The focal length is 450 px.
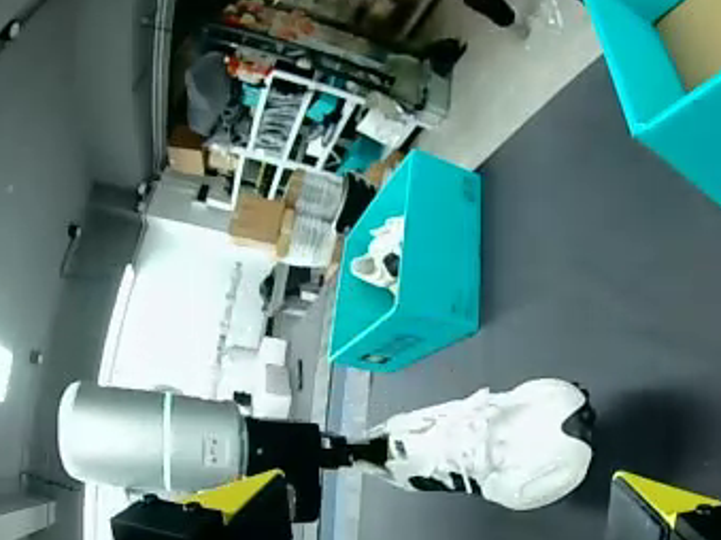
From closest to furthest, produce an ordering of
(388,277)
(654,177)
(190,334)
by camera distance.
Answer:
(654,177)
(388,277)
(190,334)

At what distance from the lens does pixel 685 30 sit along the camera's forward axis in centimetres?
36.2

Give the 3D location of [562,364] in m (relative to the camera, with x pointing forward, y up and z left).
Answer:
(0.459, -0.106, -0.226)

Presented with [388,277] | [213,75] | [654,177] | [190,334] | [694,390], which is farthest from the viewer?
[190,334]

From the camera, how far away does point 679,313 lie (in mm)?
324

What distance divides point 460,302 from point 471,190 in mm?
218

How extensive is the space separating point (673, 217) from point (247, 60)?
11.192 feet

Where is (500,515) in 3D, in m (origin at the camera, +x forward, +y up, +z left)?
(0.480, -0.309, -0.167)

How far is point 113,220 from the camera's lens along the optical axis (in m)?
4.92

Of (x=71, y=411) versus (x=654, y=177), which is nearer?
(x=71, y=411)

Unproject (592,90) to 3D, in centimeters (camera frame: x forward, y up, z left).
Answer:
(52.2, 25.9, -30.4)

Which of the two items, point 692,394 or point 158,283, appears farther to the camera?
point 158,283

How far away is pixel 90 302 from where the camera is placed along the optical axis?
14.828ft

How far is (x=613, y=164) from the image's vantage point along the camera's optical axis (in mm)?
456

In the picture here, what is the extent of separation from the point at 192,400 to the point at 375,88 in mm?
3277

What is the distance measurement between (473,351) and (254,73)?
10.578ft

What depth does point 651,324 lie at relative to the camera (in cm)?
35.3

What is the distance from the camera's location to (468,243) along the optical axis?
711 millimetres

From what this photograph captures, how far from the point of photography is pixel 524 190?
631mm

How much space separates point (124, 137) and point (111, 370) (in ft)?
8.17

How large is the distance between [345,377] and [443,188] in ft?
2.69

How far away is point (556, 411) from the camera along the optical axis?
0.28 metres

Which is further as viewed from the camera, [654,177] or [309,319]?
[309,319]
